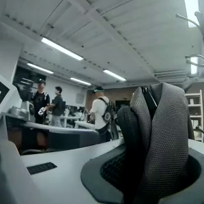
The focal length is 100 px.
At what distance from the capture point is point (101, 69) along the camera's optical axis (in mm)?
4215

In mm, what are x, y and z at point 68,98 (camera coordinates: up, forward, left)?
(140, 5292, 1583)

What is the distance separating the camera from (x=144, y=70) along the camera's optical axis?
11.726 ft

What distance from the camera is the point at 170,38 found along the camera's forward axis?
1673 millimetres

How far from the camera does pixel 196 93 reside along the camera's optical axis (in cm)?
267.5

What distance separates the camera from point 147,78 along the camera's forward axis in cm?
423.4

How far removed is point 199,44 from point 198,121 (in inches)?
105.16

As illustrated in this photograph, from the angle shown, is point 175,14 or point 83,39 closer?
point 175,14

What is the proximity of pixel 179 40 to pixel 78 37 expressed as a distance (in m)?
2.55

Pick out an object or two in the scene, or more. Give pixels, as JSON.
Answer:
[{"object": "grey mesh strap", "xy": [157, 137]}]

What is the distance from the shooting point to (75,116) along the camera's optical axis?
427.9 centimetres

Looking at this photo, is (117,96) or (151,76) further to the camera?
(117,96)

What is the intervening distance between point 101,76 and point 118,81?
2.762 feet

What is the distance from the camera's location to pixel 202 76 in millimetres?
2387

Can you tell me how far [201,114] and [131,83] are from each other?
125.24 inches

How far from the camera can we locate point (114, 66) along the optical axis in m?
3.81

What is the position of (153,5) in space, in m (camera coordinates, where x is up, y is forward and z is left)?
(1.601, 1.119, -0.655)

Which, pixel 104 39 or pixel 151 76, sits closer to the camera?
pixel 104 39
